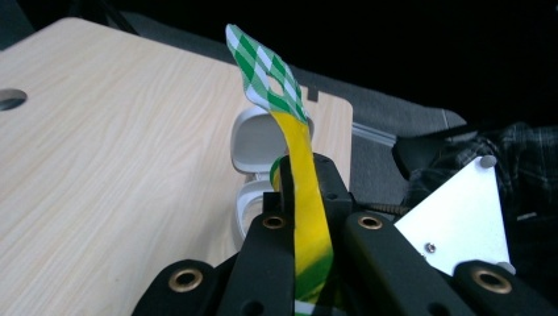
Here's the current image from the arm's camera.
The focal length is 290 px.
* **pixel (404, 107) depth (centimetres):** 176.3
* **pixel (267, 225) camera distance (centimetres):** 7.4
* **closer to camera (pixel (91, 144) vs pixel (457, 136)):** pixel (91, 144)
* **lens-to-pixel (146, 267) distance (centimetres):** 30.6
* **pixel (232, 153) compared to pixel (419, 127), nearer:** pixel (232, 153)
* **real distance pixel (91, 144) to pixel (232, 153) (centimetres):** 25.1
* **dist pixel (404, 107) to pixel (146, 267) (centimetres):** 177.6
